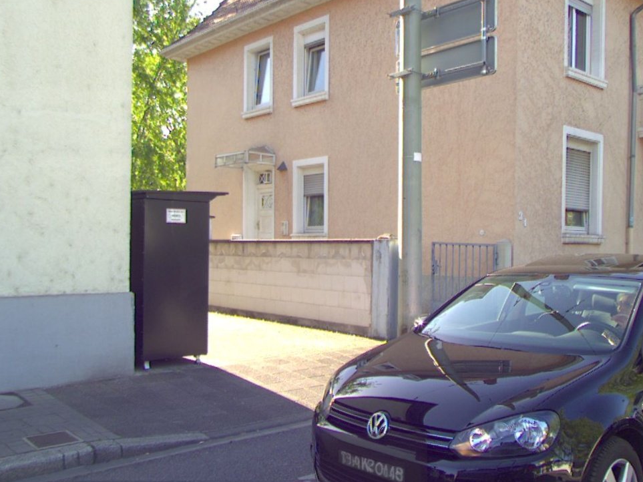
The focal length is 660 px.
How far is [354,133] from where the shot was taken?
15331 millimetres

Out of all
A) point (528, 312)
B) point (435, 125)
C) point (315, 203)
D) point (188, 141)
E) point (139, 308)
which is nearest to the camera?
point (528, 312)

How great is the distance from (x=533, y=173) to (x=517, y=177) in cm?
52

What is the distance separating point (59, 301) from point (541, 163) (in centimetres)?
945

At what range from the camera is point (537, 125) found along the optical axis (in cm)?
1272

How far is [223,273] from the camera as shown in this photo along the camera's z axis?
1325cm

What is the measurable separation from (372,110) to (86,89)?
8941mm

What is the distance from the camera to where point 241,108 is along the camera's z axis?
61.3 feet

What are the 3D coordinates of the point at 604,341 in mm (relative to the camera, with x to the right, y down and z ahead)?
(1982, 682, 4728)

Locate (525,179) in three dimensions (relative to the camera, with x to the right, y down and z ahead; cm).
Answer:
(374, -109, 1242)

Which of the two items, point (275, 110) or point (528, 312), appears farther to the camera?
point (275, 110)

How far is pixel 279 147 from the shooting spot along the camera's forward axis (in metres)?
17.4

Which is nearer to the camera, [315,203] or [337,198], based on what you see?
[337,198]

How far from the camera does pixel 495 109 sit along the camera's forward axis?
41.4 ft

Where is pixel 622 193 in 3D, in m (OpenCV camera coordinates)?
(6.71, -1.00, 15.11)

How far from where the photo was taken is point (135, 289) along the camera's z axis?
743 centimetres

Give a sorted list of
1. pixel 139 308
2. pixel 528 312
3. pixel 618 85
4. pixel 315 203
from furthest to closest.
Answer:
pixel 315 203 → pixel 618 85 → pixel 139 308 → pixel 528 312

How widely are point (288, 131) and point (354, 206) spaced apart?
10.0ft

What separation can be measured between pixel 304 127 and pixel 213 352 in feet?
30.5

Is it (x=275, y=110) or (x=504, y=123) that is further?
(x=275, y=110)

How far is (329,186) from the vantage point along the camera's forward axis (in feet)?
52.2

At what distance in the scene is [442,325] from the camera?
4830mm

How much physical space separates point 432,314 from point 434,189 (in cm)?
918
